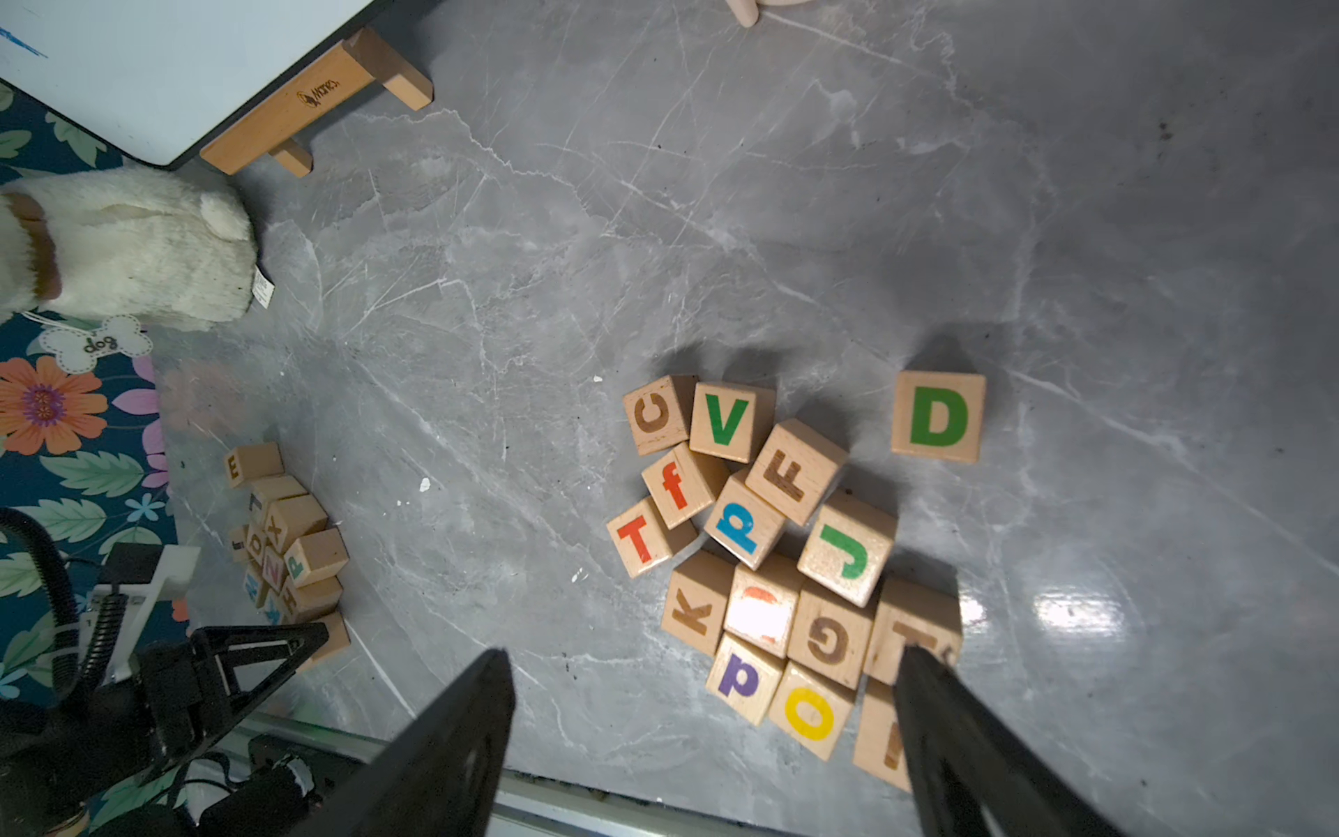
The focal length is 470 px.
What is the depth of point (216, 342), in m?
0.495
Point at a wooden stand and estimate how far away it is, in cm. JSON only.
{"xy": [360, 62], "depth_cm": 27.9}
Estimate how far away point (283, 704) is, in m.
0.473
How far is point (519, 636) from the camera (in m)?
0.318
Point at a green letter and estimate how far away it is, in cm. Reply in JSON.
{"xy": [927, 393], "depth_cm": 17.5}
